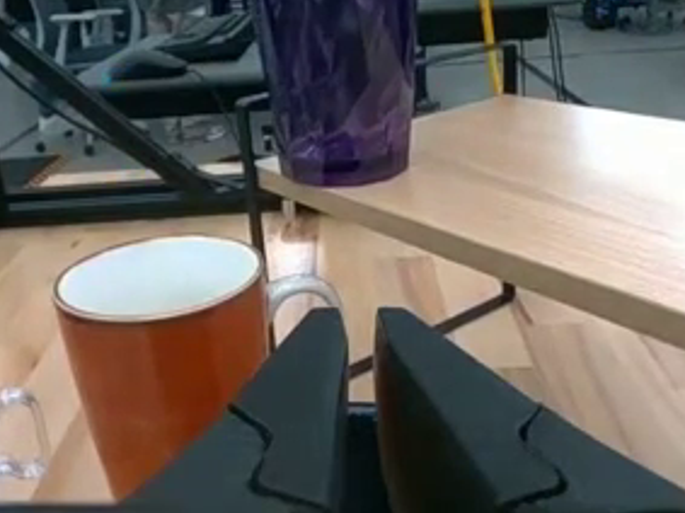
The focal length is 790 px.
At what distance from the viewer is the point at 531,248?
283 mm

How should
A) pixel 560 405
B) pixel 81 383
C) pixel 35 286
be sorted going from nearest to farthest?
pixel 81 383
pixel 560 405
pixel 35 286

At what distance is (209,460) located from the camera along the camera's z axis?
0.213 feet

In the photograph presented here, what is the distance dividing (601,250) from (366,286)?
0.34 m

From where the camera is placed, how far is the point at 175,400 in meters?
0.32

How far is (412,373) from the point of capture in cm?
8.9

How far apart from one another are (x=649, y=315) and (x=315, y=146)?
17.5 cm

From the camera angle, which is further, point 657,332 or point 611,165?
point 611,165

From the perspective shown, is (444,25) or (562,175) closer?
(562,175)

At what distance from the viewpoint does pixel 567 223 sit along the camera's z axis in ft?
0.99

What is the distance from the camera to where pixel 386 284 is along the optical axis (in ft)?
2.02

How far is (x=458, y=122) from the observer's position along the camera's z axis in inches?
18.50

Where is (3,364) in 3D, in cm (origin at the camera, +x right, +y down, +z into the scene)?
(-23.3, 7.4, 53.1)

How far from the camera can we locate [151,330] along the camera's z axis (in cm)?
31.4

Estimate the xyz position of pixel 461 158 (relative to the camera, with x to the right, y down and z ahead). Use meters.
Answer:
(0.059, -0.050, 0.397)

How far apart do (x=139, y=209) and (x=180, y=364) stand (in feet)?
1.63

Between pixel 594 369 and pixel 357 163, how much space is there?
0.23m

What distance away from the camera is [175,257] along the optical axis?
0.38 metres

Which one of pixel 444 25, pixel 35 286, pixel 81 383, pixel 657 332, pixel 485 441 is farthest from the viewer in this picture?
pixel 444 25

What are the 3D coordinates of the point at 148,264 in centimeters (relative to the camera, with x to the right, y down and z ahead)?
(-9.3, 0.4, 37.2)

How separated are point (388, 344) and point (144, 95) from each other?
1.06 metres

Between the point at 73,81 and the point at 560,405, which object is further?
the point at 73,81

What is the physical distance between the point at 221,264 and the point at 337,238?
0.35 metres
